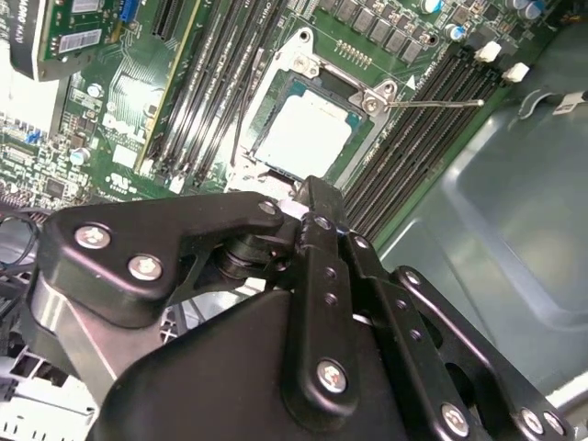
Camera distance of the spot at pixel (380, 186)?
Maybe 24.2 centimetres.
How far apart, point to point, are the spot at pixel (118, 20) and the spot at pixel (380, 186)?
Roughly 17.7 centimetres in a straight line.
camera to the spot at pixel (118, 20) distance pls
About 18.5 centimetres from the camera.
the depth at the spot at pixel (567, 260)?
Its depth is about 14.4 centimetres.
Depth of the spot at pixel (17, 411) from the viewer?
Around 24.3 centimetres.
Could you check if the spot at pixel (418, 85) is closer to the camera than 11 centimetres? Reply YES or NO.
NO
